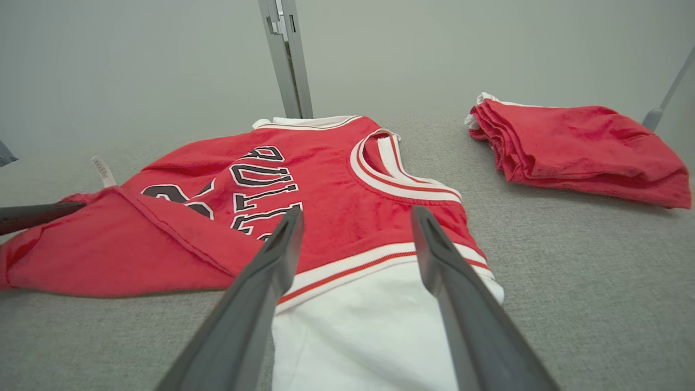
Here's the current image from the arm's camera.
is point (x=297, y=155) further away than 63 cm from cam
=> No
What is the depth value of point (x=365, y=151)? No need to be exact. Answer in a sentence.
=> The distance from the camera to point (x=365, y=151) is 30 cm.
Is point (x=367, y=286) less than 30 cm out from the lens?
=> Yes
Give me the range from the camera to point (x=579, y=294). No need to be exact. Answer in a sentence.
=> The estimated depth of point (x=579, y=294) from the camera is 17 cm.
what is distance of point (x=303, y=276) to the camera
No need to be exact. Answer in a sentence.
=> The z-distance from the camera to point (x=303, y=276) is 17 cm.
